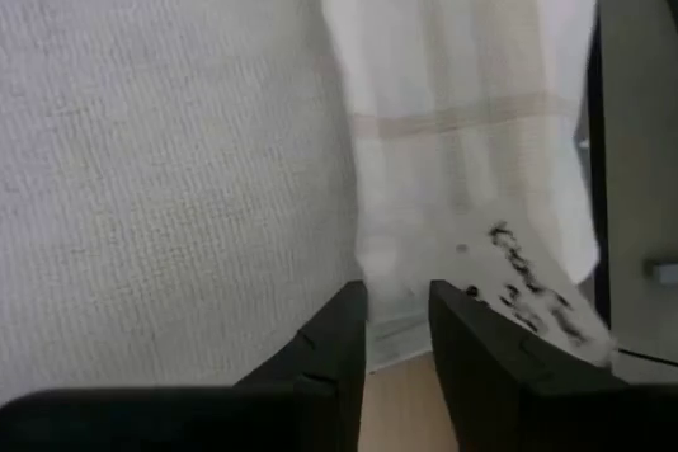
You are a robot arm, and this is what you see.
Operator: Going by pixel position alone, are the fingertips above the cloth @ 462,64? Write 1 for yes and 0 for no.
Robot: 0
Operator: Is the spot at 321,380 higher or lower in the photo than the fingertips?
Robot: lower
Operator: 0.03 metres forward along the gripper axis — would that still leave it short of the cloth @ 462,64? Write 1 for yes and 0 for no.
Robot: 1
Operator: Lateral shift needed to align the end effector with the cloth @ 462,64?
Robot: right by 0.9 inches
